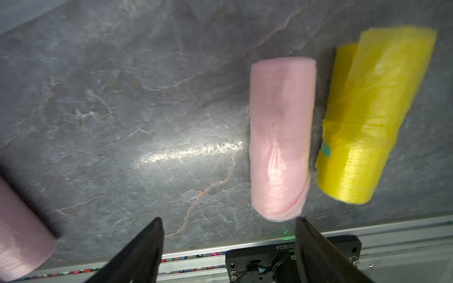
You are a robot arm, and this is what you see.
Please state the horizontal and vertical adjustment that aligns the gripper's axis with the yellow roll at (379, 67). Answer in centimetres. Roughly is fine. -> right by 10 / up by 8
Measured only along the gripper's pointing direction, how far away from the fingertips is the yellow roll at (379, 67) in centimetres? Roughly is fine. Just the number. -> 5
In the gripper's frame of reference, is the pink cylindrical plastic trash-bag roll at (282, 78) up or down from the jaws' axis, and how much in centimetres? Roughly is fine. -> up by 7
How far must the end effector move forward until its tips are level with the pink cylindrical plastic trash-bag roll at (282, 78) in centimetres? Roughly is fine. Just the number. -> 5
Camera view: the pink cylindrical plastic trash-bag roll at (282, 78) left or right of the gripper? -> right
